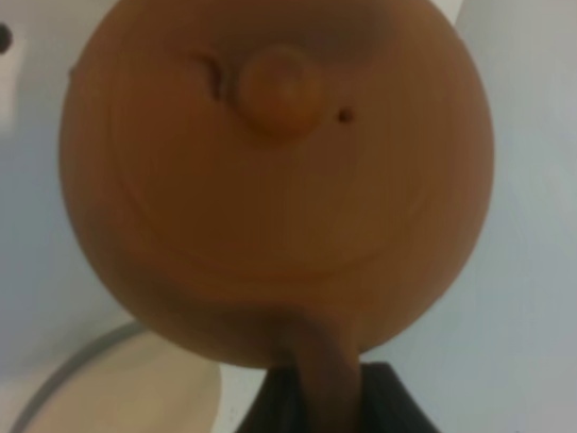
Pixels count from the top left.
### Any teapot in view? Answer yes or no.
Yes

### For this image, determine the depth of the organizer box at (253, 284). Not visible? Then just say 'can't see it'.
can't see it

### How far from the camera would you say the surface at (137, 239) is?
Around 0.130 m

